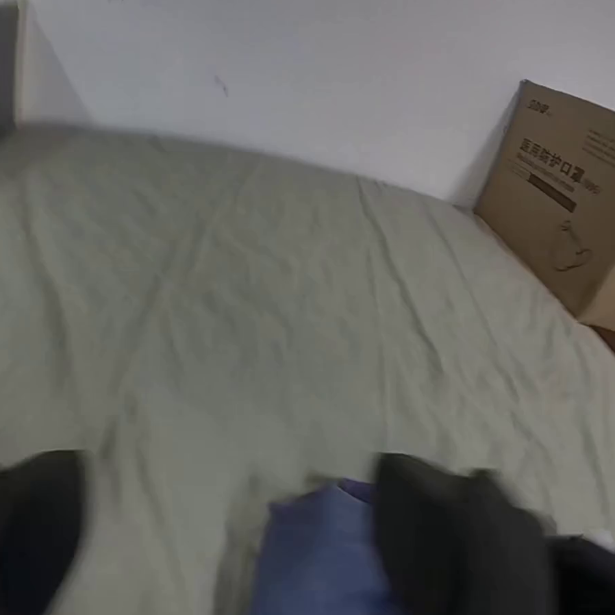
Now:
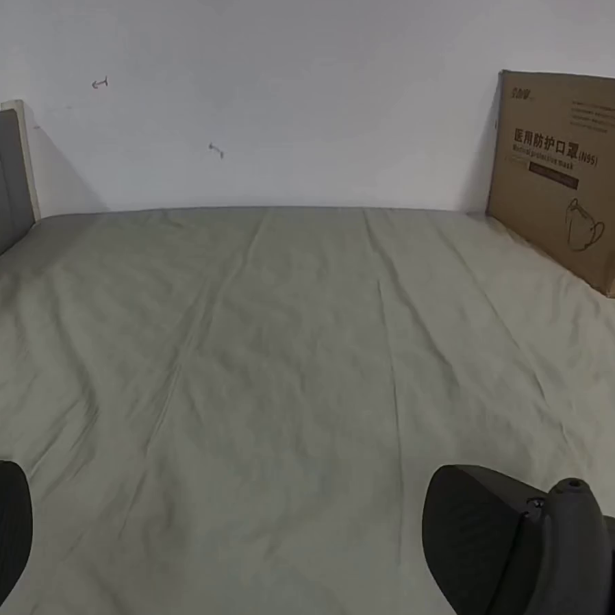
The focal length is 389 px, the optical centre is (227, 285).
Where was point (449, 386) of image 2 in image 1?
[433, 371]
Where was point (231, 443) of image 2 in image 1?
[211, 393]
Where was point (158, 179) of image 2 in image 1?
[153, 102]
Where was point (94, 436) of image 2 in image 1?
[57, 364]
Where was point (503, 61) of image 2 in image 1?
[527, 73]
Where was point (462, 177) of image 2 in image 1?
[459, 171]
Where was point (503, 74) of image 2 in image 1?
[525, 84]
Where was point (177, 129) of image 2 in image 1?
[184, 54]
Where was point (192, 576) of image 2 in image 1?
[162, 542]
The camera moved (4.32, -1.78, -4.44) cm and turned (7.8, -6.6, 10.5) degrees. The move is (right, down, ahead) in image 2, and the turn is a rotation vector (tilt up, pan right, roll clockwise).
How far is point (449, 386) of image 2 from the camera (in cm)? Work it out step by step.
In image 1: (433, 371)
Lens distortion: too large to triangulate
Depth by eye: about 42.6 cm
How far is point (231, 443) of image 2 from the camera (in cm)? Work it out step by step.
In image 1: (211, 393)
Lens distortion: too large to triangulate
Depth by eye: about 37.5 cm
